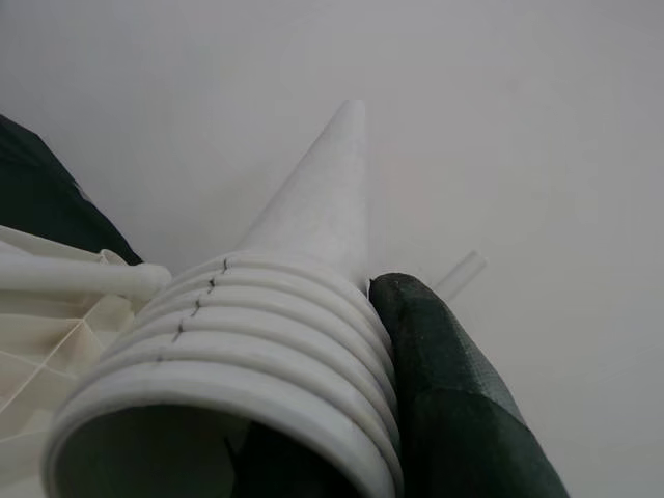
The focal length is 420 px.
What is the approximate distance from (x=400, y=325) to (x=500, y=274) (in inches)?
26.79

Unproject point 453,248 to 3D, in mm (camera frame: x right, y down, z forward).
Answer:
(199, -3, 729)

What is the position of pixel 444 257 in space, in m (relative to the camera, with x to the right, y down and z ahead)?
(0.184, 0.014, 0.734)

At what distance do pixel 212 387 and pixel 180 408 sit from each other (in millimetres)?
22

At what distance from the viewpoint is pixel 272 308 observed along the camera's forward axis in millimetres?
74

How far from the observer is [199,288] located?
7.7cm

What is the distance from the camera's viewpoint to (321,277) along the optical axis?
0.231 feet

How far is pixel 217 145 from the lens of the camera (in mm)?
830

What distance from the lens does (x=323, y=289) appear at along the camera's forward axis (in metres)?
0.069

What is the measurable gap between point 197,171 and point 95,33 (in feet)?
1.206

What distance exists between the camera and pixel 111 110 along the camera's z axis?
84.5cm

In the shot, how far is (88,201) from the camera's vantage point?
0.803 m

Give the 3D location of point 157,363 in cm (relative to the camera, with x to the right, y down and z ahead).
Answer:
(-2.9, 1.8, 6.8)

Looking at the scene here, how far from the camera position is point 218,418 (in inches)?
3.14

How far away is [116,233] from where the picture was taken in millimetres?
793

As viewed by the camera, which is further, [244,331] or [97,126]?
[97,126]

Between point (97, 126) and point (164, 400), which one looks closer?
point (164, 400)

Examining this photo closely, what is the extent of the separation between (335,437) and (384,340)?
0.055 ft

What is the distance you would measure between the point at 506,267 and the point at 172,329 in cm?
69.7
